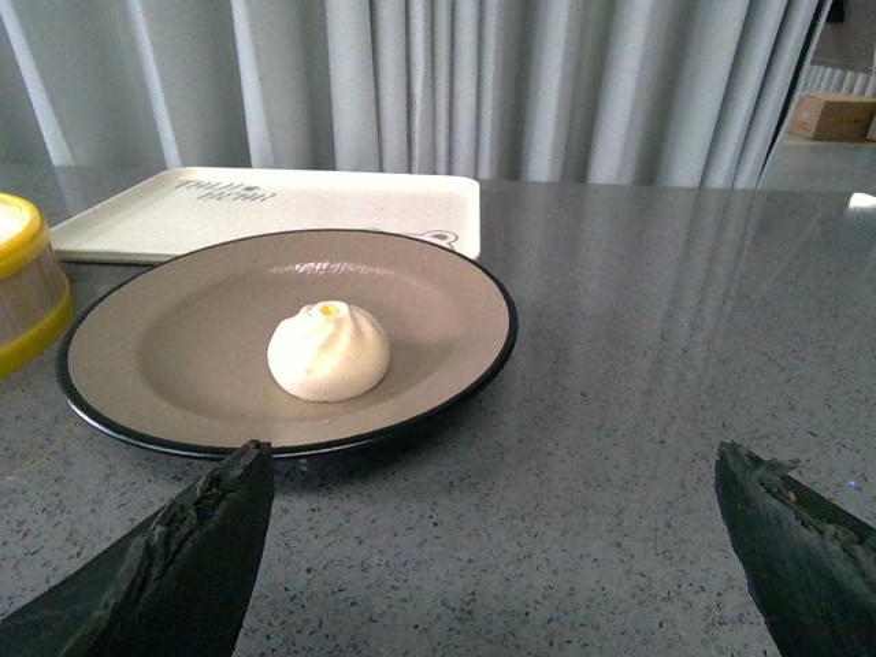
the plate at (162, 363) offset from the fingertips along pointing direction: 15.6 centimetres.
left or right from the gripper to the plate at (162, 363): Left.
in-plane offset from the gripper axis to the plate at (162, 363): Left: 14.9 centimetres, down: 8.1 centimetres.
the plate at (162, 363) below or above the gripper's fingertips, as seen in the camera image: Above.
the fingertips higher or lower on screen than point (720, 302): Lower.
